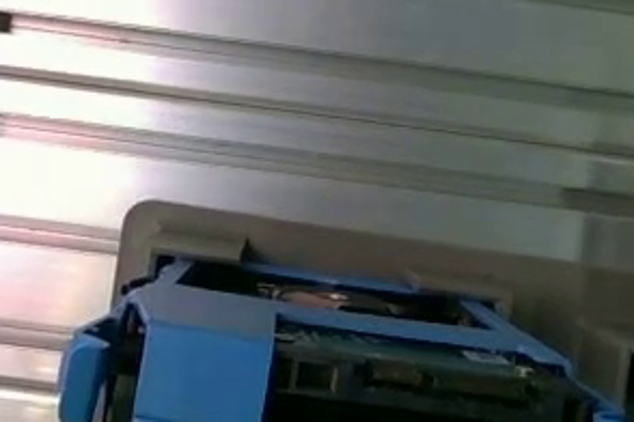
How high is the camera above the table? 13.1 in
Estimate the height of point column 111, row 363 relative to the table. 6.1 in
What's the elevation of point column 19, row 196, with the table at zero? 0.0 in
